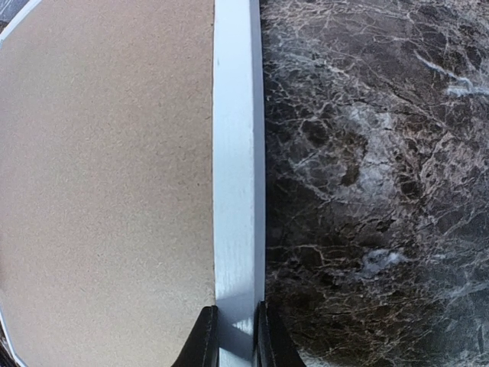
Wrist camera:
Is the cardboard @ (108,275) leftwards compared to the claw?
=> Yes
